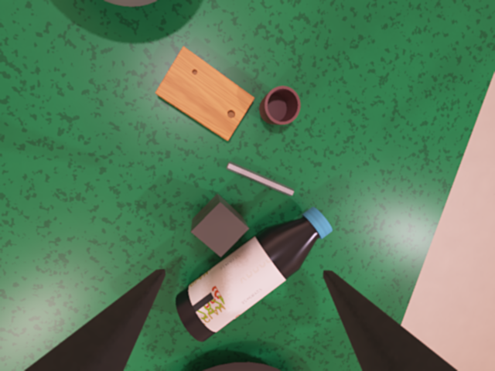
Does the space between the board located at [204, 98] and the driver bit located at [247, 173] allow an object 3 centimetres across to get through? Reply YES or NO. NO.
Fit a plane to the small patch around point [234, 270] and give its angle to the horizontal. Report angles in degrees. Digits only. 52
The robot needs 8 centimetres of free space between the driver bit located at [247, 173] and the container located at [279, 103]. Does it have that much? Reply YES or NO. NO.
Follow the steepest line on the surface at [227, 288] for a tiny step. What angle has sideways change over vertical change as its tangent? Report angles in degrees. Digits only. 58
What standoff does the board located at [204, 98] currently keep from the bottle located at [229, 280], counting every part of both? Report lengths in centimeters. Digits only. 9
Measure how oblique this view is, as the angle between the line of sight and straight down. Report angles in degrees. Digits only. 15
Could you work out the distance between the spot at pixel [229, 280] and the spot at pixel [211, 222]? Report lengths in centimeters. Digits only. 5
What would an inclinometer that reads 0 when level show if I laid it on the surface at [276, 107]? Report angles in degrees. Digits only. 0
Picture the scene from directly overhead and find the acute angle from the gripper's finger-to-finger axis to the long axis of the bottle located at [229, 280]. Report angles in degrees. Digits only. 35
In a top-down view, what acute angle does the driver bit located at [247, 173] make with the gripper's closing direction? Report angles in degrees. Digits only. 24
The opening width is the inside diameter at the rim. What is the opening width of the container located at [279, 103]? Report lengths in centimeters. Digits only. 3
